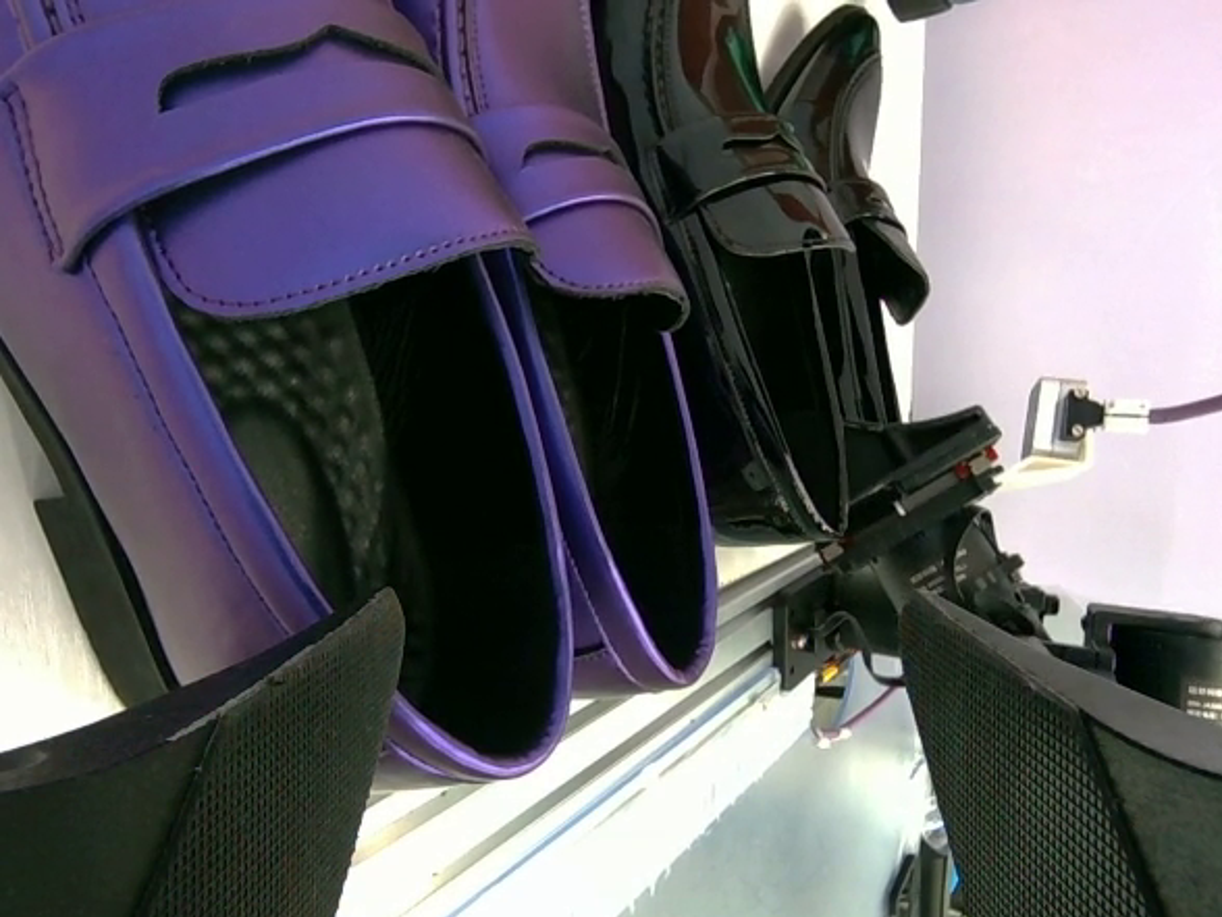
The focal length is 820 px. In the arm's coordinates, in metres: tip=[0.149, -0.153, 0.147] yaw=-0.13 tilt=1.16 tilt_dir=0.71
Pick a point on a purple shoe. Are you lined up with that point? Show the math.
Purple shoe: at (260, 369)
Where the gripper would land if lowered vertically: (305, 546)
Offset right in the picture ≈ -0.006 m
Offset up in the picture ≈ 0.044 m
Picture right, in the arm's axes = (cos(yaw), sin(yaw)) = (cos(-0.13), sin(-0.13)) = (0.992, -0.130)
Picture up, in the arm's axes = (-sin(yaw), cos(yaw)) = (0.130, 0.992)
Move = offset right × picture right + offset up × picture up = -0.006 × (0.992, -0.130) + 0.044 × (0.130, 0.992) = (0.000, 0.044) m
Target = tip + move = (0.149, -0.153) + (0.000, 0.044) = (0.149, -0.109) m
Distance to move = √(0.000² + 0.044²) = 0.044 m
Lined up (within 0.02 m)? 0.044 ≥ 0.02, so no
